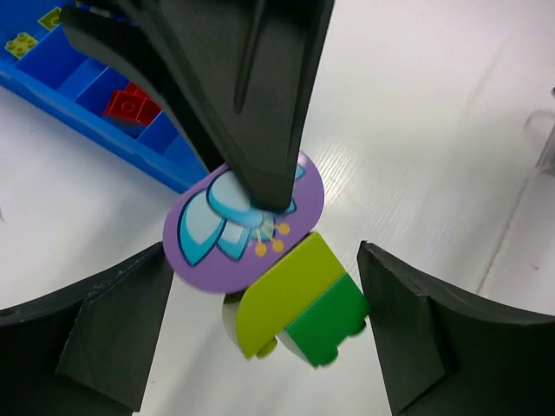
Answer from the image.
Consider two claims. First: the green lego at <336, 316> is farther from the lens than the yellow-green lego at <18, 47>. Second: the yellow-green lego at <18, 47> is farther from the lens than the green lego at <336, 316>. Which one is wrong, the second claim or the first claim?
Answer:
The first claim.
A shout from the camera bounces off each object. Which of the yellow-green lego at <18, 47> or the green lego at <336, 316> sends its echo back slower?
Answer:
The yellow-green lego.
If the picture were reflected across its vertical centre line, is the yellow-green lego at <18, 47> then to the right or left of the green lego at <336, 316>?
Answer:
Right.
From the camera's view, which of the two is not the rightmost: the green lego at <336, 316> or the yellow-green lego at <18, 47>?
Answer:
The yellow-green lego.
